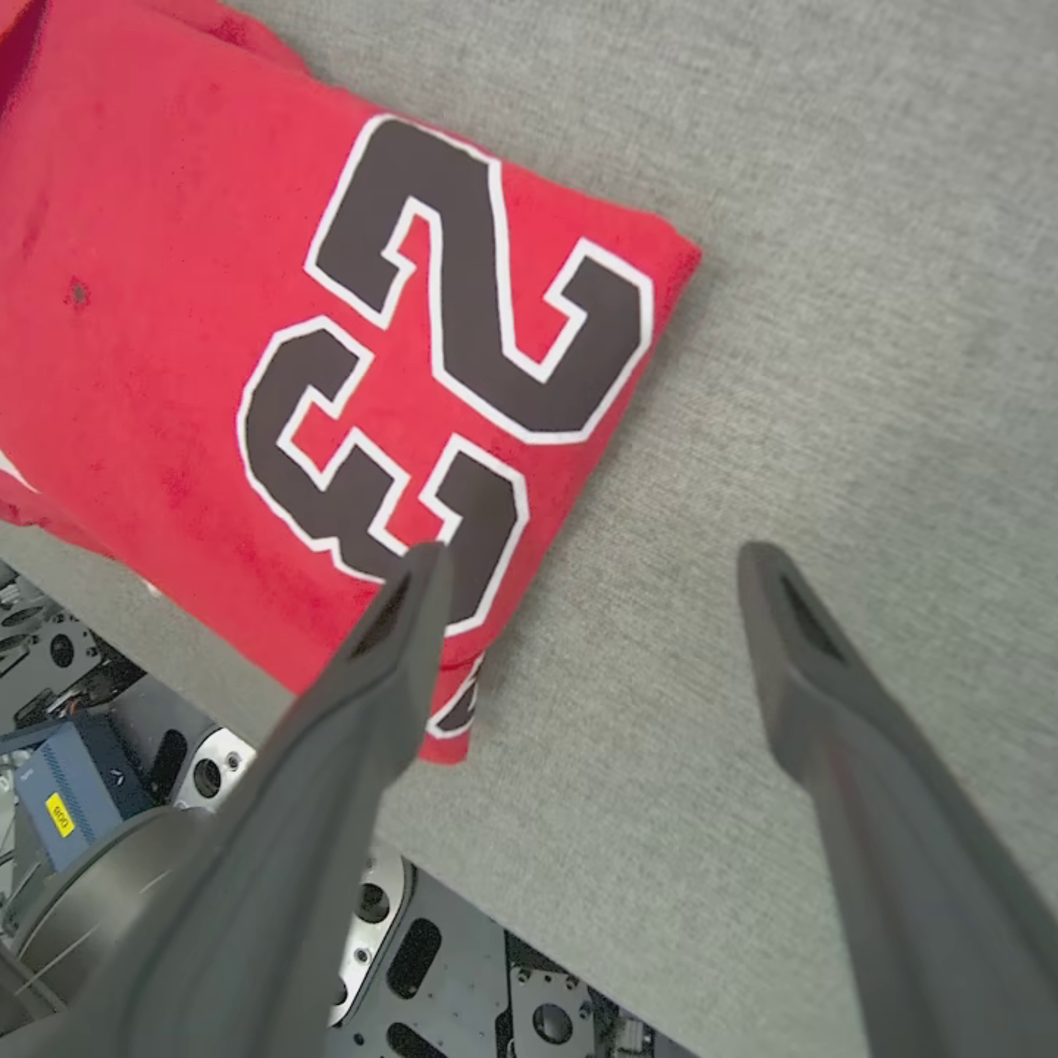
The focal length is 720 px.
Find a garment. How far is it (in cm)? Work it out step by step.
Location: (281, 328)
Edge pixels: (118, 559), (345, 93)
Size in pixels = √((345 - 118)² + (559 - 93)²) = 518 px
Physical size ≈ 13.5 cm
Depth = focal length · physical size / size in pixels = 720 · 13.5 / 518 = 18.8 cm
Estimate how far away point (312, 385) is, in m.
0.17
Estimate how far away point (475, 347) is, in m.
0.15
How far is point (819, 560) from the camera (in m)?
0.17
